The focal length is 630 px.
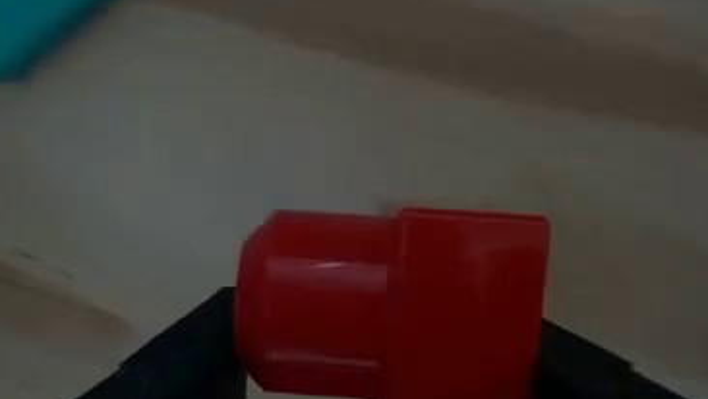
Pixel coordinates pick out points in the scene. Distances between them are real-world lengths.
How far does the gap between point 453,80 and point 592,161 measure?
0.165 ft

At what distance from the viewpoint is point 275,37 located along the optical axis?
0.692ft

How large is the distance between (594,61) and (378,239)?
148 millimetres

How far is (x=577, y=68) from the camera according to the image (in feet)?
0.669

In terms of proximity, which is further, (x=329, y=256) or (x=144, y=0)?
(x=144, y=0)

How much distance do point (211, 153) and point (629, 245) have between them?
0.138 m

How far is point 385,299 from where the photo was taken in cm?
8.0

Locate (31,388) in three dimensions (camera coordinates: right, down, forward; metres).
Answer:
(-0.118, 0.069, 0.220)

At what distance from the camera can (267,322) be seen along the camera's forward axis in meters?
0.081

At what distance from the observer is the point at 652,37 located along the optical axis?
0.662 ft

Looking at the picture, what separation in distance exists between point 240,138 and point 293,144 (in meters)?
0.018

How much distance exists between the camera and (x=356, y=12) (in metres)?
0.209

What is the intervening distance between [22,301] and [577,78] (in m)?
0.206

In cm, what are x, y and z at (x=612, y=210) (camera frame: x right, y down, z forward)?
(8.0, 0.3, 20.4)

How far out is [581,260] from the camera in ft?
0.671

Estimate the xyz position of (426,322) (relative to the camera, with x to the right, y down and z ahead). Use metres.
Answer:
(0.009, 0.015, 0.079)

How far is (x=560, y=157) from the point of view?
0.205 meters

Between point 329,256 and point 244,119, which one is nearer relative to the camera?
point 329,256

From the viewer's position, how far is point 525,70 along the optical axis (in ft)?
0.672

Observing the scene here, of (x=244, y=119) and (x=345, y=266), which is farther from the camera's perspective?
(x=244, y=119)
